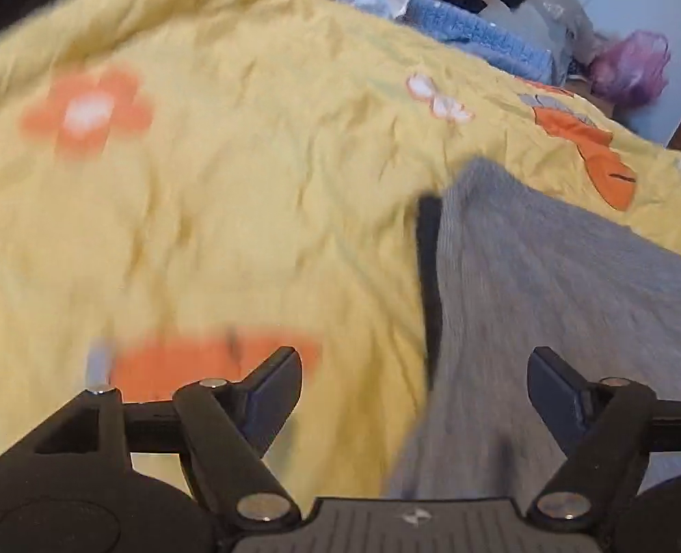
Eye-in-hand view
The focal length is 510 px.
distance camera the point at x=481, y=146
No need to be exact. 36 cm.
If I'm looking through this camera, how far away is the point at x=409, y=254? No need to be exact. 26 cm.
What's the depth to the point at x=610, y=257? No need to be exact. 30 cm.
What's the camera's distance to the point at x=662, y=77? No need to be exact. 158 cm.
Is the point at x=236, y=307 or is the point at x=398, y=162 the farther one from the camera? The point at x=398, y=162.
Give the depth of the point at x=509, y=35 relative to the camera. No need to be exact. 67 cm.
what is distance between the point at x=509, y=35 and the point at x=481, y=146
No need to be exact. 43 cm.
The point at x=610, y=257 to the point at x=409, y=254, how far? No need to be exact. 14 cm.
